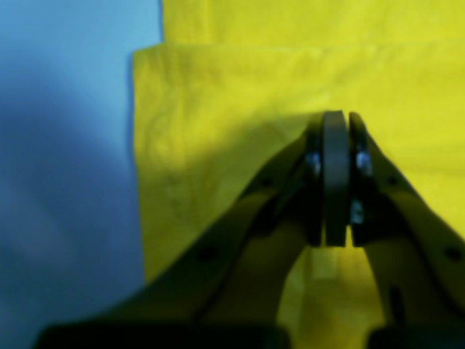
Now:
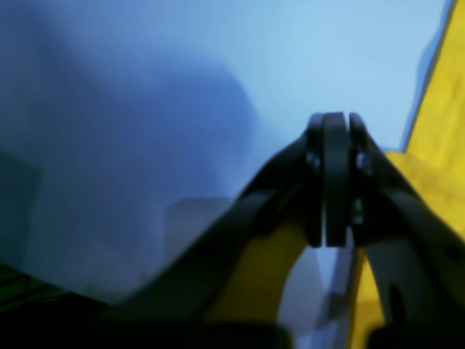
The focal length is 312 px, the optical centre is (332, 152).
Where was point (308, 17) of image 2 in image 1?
out of view
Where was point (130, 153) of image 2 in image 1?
out of view
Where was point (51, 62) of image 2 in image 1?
out of view
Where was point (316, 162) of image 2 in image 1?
on the gripper
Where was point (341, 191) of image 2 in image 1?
on the gripper
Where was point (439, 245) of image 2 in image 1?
on the gripper
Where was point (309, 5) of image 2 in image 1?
out of view
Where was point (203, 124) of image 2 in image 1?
out of view
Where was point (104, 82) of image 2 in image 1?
out of view
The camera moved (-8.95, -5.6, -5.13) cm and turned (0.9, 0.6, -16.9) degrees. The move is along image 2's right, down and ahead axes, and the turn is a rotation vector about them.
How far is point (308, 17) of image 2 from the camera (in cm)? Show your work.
Same point in image 1: out of view, so can't triangulate
Depth by eye ≈ 17.3 cm
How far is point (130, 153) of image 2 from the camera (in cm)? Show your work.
Same point in image 1: out of view, so can't triangulate
Depth by eye ≈ 18.6 cm
